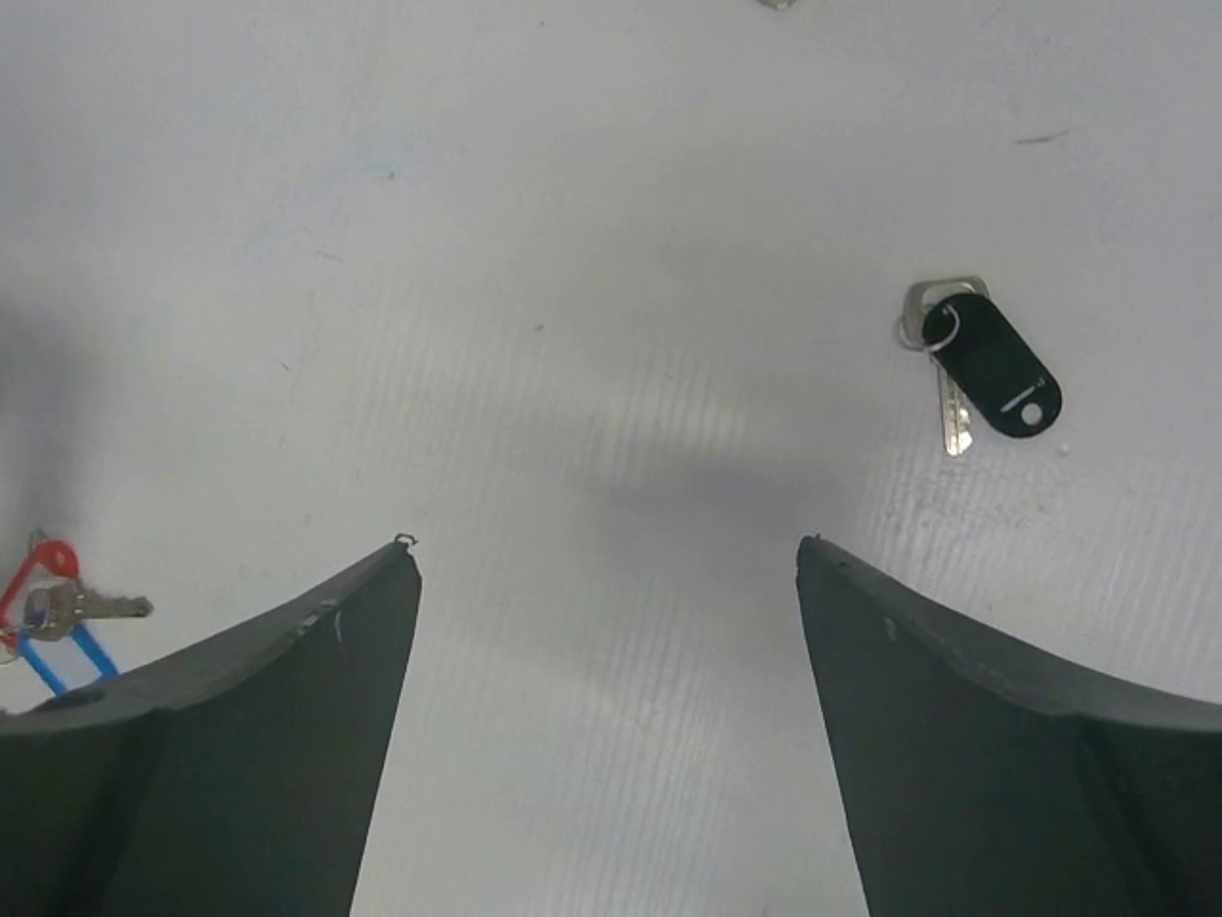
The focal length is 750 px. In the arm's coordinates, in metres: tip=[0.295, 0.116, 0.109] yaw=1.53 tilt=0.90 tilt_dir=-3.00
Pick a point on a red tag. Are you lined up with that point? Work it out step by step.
Red tag: at (39, 570)
Where the gripper would land if it went straight down: (676, 520)
Gap right in the picture ~ -0.260 m
Gap up in the picture ~ -0.024 m
Picture right, in the arm's axes = (cos(yaw), sin(yaw)) = (cos(1.53), sin(1.53)) = (0.041, 0.999)
Picture up, in the arm's axes = (-sin(yaw), cos(yaw)) = (-0.999, 0.041)
Move = gap right * picture right + gap up * picture up = -0.260 * (0.041, 0.999) + (-0.024) * (-0.999, 0.041) = (0.013, -0.261) m
Target = tip + move = (0.295, 0.116) + (0.013, -0.261) = (0.308, -0.145) m
Distance to move = sqrt(0.013**2 + (-0.261)**2) = 0.261 m
Lined up (within 0.02 m)? 0.261 >= 0.02, so no
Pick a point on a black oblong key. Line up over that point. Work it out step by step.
Black oblong key: at (993, 365)
Where the gripper would land if it went straight down: (676, 520)
Gap right in the picture ~ 0.094 m
Gap up in the picture ~ 0.047 m
Picture right, in the arm's axes = (cos(yaw), sin(yaw)) = (cos(1.53), sin(1.53)) = (0.041, 0.999)
Picture up, in the arm's axes = (-sin(yaw), cos(yaw)) = (-0.999, 0.041)
Move = gap right * picture right + gap up * picture up = 0.094 * (0.041, 0.999) + 0.047 * (-0.999, 0.041) = (-0.043, 0.096) m
Target = tip + move = (0.295, 0.116) + (-0.043, 0.096) = (0.252, 0.212) m
Distance to move = sqrt((-0.043)**2 + 0.096**2) = 0.105 m
Lined up to begin with (within 0.02 m)? 0.105 >= 0.02, so no
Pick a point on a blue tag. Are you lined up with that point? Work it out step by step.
Blue tag: at (71, 660)
Where the gripper would land if it went straight down: (676, 520)
Gap right in the picture ~ -0.247 m
Gap up in the picture ~ -0.059 m
Picture right, in the arm's axes = (cos(yaw), sin(yaw)) = (cos(1.53), sin(1.53)) = (0.041, 0.999)
Picture up, in the arm's axes = (-sin(yaw), cos(yaw)) = (-0.999, 0.041)
Move = gap right * picture right + gap up * picture up = -0.247 * (0.041, 0.999) + (-0.059) * (-0.999, 0.041) = (0.049, -0.249) m
Target = tip + move = (0.295, 0.116) + (0.049, -0.249) = (0.344, -0.133) m
Distance to move = sqrt(0.049**2 + (-0.249)**2) = 0.254 m
Lined up (within 0.02 m)? 0.254 >= 0.02, so no
